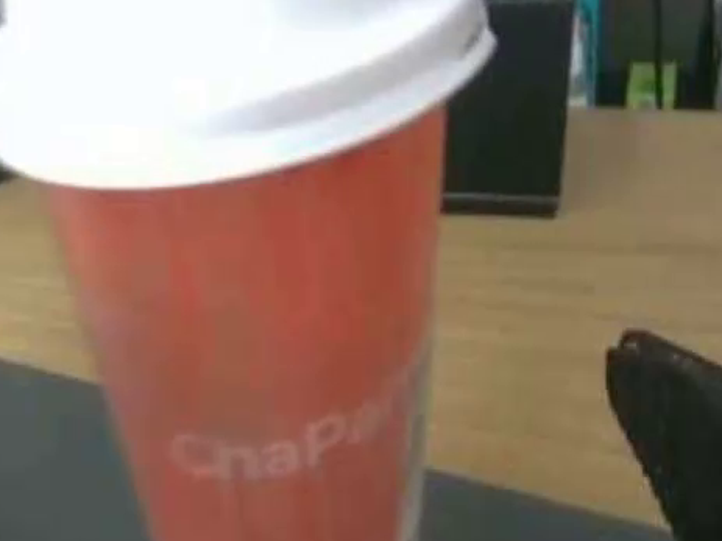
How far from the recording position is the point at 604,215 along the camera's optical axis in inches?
16.26

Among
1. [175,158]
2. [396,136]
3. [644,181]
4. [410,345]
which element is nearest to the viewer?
[175,158]

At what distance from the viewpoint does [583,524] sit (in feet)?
0.928

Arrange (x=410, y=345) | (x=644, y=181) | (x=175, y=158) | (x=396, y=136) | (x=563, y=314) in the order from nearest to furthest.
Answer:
(x=175, y=158) < (x=396, y=136) < (x=410, y=345) < (x=563, y=314) < (x=644, y=181)

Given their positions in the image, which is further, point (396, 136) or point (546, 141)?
point (546, 141)

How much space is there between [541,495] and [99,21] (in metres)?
0.231

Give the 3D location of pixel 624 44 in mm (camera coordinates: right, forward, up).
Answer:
(276, 891, 180)

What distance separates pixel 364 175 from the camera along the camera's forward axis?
11.6cm

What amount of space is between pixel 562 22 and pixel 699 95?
62.0 cm

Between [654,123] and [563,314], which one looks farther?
[654,123]

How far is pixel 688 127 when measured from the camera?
0.467m

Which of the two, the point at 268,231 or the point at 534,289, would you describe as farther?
the point at 534,289

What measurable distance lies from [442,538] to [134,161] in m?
0.209

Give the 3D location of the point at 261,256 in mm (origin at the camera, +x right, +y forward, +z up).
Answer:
(-15, 112, 2)

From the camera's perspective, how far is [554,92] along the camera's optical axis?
1.281ft

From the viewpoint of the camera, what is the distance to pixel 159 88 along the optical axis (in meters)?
0.101

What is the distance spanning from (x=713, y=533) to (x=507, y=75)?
296 millimetres

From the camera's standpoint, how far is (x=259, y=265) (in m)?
0.113

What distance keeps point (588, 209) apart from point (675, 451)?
0.314m

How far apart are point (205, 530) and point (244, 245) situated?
5.5cm

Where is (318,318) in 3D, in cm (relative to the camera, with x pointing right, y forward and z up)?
(-0.7, 12.3, -0.6)

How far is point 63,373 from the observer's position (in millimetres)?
358

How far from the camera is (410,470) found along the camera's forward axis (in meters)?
0.161
